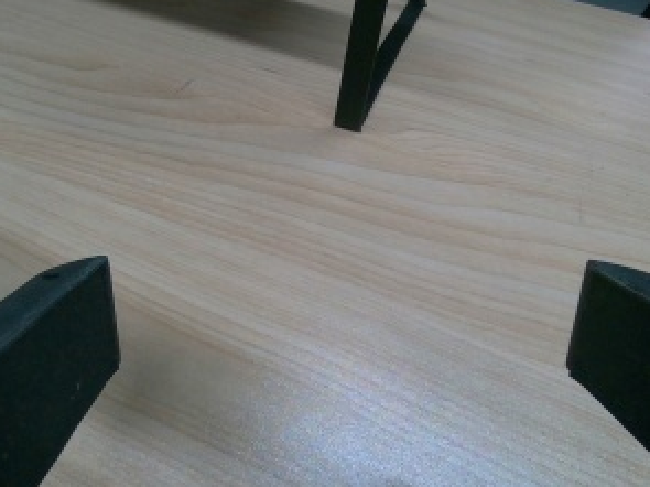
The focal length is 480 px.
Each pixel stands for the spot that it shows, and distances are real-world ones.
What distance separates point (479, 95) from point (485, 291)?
12.6 centimetres

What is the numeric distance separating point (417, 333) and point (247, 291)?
46 mm

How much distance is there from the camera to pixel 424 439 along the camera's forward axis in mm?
106

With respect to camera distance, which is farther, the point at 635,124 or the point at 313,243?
the point at 635,124

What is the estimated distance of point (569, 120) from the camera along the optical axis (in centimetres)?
22.6

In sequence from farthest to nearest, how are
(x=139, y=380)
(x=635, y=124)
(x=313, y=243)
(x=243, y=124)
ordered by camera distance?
1. (x=635, y=124)
2. (x=243, y=124)
3. (x=313, y=243)
4. (x=139, y=380)

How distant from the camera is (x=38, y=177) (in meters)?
0.14

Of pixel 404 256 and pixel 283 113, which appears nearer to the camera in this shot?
pixel 404 256

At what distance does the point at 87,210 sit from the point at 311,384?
84 mm

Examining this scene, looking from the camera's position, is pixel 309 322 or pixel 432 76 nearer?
pixel 309 322

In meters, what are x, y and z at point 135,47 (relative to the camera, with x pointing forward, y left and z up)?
(0.212, 0.086, 0.089)

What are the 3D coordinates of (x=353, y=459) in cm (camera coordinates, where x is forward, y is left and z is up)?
(10.0, -0.6, -4.5)

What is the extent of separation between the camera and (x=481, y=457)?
106 millimetres

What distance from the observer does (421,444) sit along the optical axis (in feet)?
0.34

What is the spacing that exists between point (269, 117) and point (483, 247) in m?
0.09

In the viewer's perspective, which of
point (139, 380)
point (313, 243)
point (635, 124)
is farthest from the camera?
point (635, 124)

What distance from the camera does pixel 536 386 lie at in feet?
0.40

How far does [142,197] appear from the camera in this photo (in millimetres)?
145

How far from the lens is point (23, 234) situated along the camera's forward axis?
0.415ft

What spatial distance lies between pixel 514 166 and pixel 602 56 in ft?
0.52

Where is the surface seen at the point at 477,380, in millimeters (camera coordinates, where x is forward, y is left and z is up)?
(119, -37, -33)

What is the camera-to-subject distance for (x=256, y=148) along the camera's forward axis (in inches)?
6.77

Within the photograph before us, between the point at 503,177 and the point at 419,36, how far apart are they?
0.417 ft
